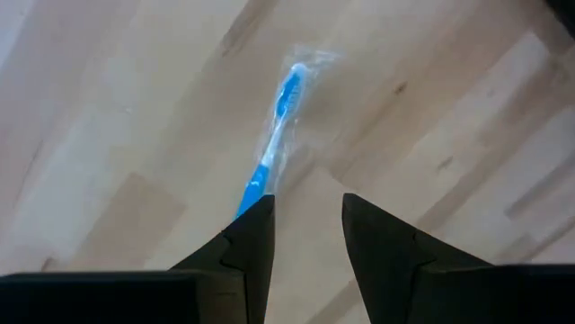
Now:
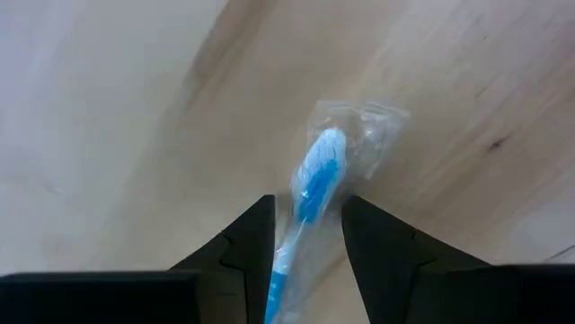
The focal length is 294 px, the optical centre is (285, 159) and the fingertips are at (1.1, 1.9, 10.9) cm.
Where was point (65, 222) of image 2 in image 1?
[127, 135]
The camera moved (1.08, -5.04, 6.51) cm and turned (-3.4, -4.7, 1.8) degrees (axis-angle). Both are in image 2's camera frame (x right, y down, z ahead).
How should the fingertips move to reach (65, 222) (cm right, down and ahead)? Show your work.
Match in image 1: (127, 135)
Lens distortion: small
Without the rotation = (127, 135) rotated by (3.4, 4.7, -1.8) degrees = (155, 123)
Shift in y = 123 − 222 = -99 px
Pixels from centre = 123 − 159 = -36 px
Depth = (focal length × move down − pixels from centre × move ahead) / shift = (294 × (-5.04) − (-36) × 6.51) / (-99) = (-1481.76 − (-234.36)) / (-99) = -1247.4 / (-99) = 12.6 cm
Right of the camera ≈ -9.6 cm
Down from the camera ≈ 2.7 cm
From the fingertips = (right, down, depth) − fingertips = (-9.6, 2.7, 12.6) − (1.1, 1.9, 10.9) = (-10.7, 0.8, 1.7) cm
Would closing now pinch that exact spot? no
